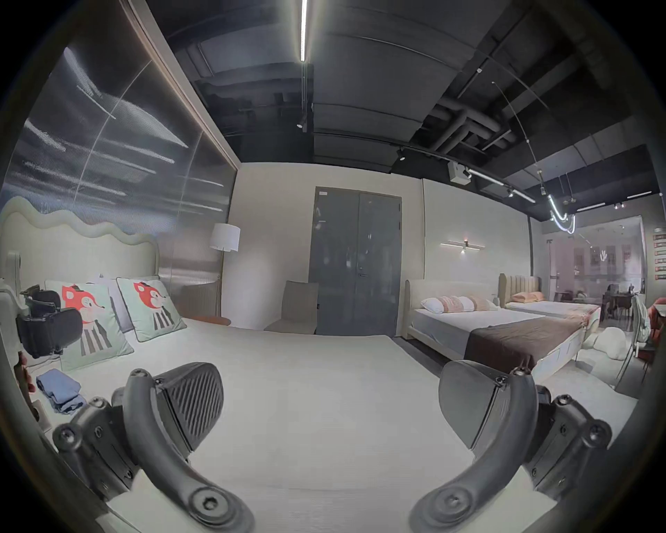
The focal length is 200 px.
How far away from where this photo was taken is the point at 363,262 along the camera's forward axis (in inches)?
118.31

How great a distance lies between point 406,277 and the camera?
3.06 meters

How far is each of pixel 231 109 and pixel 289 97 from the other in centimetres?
110.0

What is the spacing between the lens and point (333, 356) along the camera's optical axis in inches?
38.60

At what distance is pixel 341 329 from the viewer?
9.617 ft

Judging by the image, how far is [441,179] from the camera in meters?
3.24

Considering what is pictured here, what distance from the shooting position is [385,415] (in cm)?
48.8

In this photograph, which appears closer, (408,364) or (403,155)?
(408,364)

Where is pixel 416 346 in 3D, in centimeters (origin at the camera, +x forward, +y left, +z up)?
(251.8, -119.3, -113.1)

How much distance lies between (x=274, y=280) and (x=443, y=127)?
387.0 centimetres

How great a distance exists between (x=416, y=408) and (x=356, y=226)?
2.74 metres

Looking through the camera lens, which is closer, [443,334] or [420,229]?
[443,334]

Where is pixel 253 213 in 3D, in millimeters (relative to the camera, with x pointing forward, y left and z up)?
(2856, 1251, 847)

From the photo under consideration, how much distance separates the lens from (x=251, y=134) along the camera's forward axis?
2932mm

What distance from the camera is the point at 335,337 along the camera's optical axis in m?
1.31

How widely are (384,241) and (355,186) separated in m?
1.01

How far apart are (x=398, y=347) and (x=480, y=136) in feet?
13.78

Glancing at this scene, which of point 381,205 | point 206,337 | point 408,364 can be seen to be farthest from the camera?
point 381,205

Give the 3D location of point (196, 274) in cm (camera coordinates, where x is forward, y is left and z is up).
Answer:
(206.6, 169.3, -8.2)

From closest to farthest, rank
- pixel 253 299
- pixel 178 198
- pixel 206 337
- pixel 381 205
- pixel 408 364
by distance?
pixel 408 364, pixel 206 337, pixel 178 198, pixel 253 299, pixel 381 205

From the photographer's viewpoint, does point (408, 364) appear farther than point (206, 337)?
No

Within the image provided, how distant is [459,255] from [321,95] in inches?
130.53

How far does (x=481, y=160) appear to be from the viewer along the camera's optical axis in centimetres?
314.1
